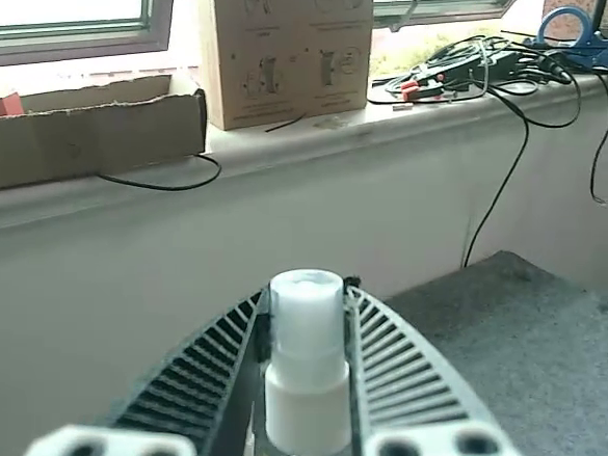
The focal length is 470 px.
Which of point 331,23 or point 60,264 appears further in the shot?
point 331,23

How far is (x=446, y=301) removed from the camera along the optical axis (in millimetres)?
660

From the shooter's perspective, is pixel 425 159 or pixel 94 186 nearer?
pixel 94 186

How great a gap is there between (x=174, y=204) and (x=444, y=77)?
0.398 meters

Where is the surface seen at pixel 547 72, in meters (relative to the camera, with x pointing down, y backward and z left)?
(-0.221, -0.676, -0.344)

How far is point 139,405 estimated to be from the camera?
89 millimetres

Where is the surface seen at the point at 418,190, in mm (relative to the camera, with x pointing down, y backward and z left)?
(-50, -633, -153)

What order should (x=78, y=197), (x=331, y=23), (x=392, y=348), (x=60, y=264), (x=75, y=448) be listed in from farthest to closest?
(x=331, y=23)
(x=60, y=264)
(x=78, y=197)
(x=392, y=348)
(x=75, y=448)

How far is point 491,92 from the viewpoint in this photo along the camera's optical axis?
2.018ft

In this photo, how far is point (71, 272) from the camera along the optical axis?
1.371 ft

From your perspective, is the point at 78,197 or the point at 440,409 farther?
the point at 78,197

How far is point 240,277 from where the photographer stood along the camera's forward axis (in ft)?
1.710

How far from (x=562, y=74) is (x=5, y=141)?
690 mm

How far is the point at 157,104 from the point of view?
1.189 feet

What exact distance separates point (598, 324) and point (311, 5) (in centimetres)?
51.1

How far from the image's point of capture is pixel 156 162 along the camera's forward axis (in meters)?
0.387

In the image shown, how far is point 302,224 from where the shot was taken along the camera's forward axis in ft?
1.792

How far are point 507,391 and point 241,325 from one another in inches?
18.32

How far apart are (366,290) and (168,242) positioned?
11.56 inches

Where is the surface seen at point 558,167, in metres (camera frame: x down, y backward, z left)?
(-0.099, -0.783, -0.417)

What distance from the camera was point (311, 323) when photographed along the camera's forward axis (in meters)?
0.125

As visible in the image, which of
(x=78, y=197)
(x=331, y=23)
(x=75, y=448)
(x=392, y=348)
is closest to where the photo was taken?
(x=75, y=448)

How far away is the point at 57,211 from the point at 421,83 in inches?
18.51
